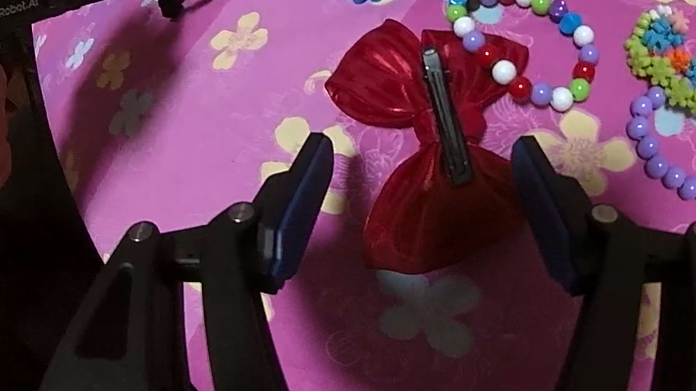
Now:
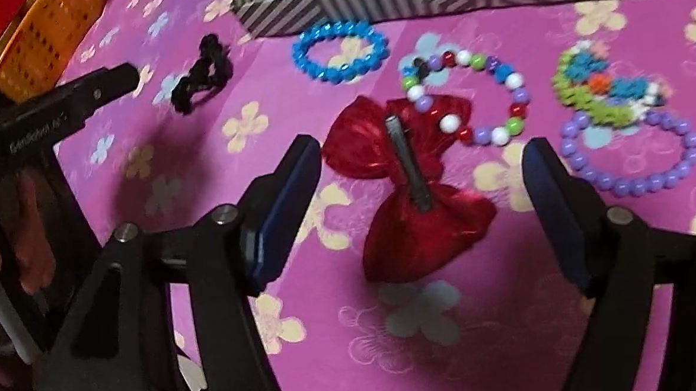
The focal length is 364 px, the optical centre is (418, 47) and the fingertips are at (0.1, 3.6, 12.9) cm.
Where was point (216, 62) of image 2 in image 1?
out of view
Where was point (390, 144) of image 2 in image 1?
[423, 86]
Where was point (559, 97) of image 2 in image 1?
[633, 66]
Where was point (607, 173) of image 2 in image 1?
[678, 169]
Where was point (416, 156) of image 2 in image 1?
[455, 107]
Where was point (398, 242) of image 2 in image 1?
[416, 218]
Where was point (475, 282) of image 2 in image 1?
[504, 283]
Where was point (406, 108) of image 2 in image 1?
[448, 44]
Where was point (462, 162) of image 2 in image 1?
[509, 124]
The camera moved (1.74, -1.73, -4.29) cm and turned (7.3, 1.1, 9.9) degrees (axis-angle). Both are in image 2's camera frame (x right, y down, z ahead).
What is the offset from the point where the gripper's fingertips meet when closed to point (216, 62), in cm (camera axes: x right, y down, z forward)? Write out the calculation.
In image 1: out of view, so can't triangulate
Depth by eye ≈ 25.7 cm
Right of the camera ≈ -16.0 cm
Down from the camera ≈ 1.2 cm
Offset = (right, down, depth) − fingertips = (-16.0, 1.2, 25.7) − (0.1, 3.6, 12.9) = (-16.1, -2.4, 12.8) cm
Between the fingers? no
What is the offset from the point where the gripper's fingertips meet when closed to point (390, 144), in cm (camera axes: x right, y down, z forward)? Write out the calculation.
In image 1: (423, 86)
Lens distortion: small
Corrected for the turn = (423, 86) rotated by (-7.3, -1.1, -9.9) degrees = (427, 133)
Shift in x = 427 − 390 = 37 px
Pixels from centre = 427 − 418 = 9 px
Depth = (focal length × move right − pixels from centre × move ahead) / shift = (364 × 1.74 − 9 × (-4.29)) / 37 = (633.36 − (-38.61)) / 37 = 671.97 / 37 = 18.2 cm
Right of the camera ≈ -1.4 cm
Down from the camera ≈ 5.0 cm
Offset = (right, down, depth) − fingertips = (-1.4, 5.0, 18.2) − (0.1, 3.6, 12.9) = (-1.5, 1.4, 5.3) cm
Between the fingers? no
